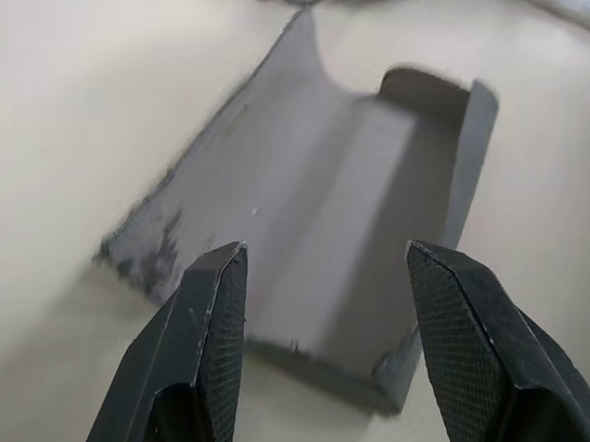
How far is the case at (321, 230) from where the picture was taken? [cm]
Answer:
About 18.4 cm.
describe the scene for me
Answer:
A worn grey open tray or box piece with torn, scuffed edges lies on a pale surface. Two black ribbed gripper fingers reach in from the bottom corners. Small bits of other things are cut off at the top edge.
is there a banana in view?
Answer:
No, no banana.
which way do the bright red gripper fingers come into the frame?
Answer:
The gripper fingers are black, not red, and they come in from the bottom left and bottom right.
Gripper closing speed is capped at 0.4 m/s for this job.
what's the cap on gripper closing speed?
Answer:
It's capped at 0.4 m/s.
